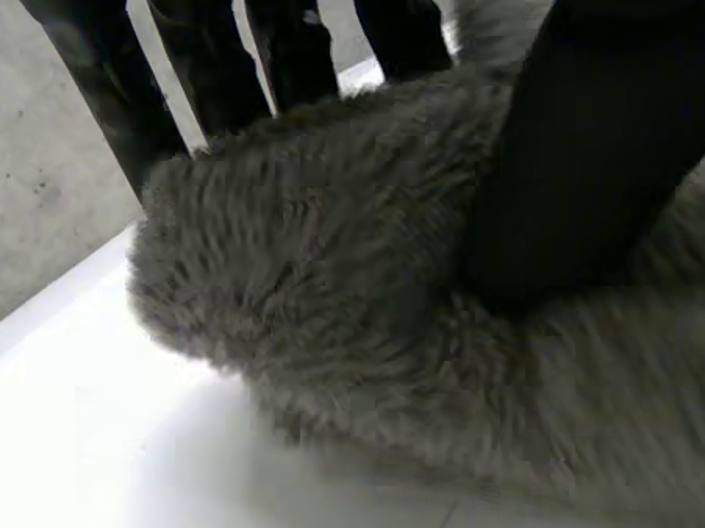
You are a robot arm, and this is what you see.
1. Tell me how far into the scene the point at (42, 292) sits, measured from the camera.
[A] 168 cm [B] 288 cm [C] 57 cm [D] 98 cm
[C] 57 cm
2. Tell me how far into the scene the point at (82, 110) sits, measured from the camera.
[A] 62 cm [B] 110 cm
[A] 62 cm
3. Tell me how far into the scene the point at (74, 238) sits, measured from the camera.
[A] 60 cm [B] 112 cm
[A] 60 cm
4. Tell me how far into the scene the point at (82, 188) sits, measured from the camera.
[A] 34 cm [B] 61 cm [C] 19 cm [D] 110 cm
[B] 61 cm
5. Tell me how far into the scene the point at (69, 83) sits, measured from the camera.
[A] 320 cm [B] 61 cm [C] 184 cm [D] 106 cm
[B] 61 cm
